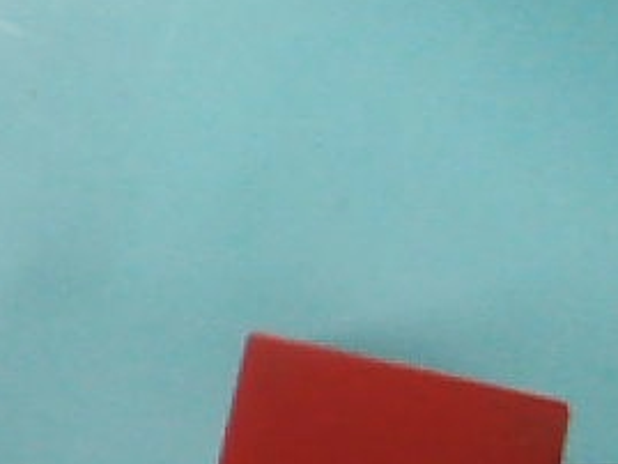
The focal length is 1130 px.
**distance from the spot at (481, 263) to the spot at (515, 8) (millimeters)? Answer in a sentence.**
The real-world distance between the spot at (481, 263) and the spot at (515, 8) is approximately 39 millimeters.

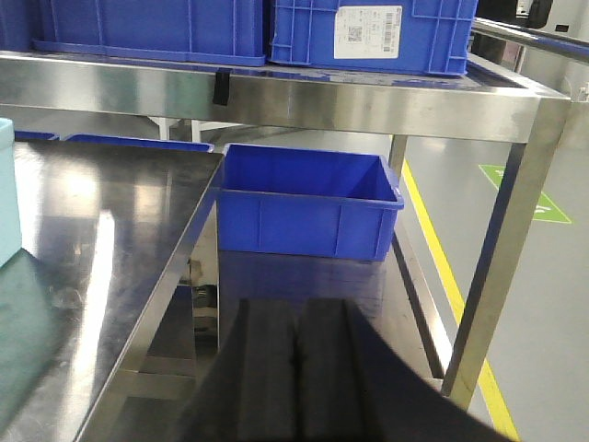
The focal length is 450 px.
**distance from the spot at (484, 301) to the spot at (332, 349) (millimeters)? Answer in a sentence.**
The real-world distance between the spot at (484, 301) and the spot at (332, 349) is approximately 633 millimeters.

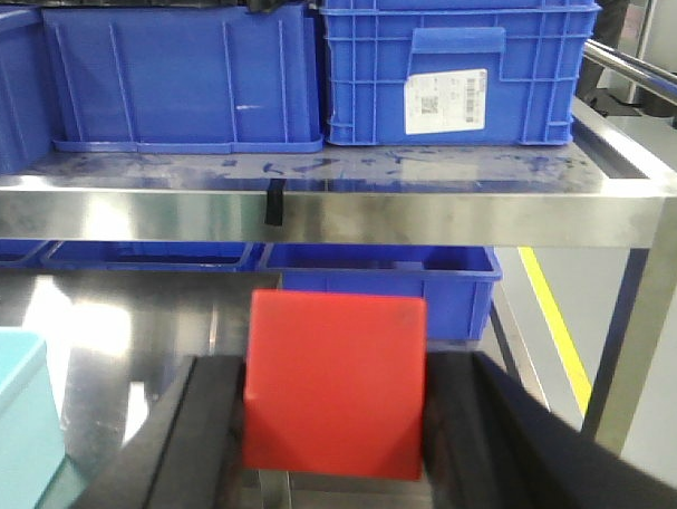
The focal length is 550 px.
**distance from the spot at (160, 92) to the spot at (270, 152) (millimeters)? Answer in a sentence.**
The real-world distance between the spot at (160, 92) and the spot at (270, 152) is approximately 153 millimeters.

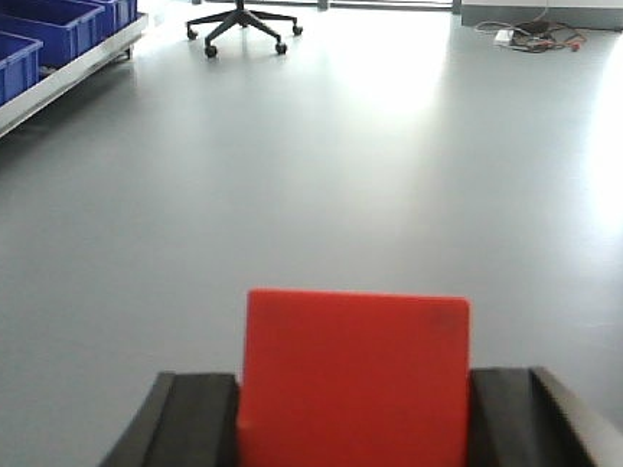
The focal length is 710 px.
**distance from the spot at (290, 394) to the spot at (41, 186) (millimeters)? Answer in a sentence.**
The real-world distance between the spot at (290, 394) and the spot at (41, 186) is approximately 2487 millimeters.

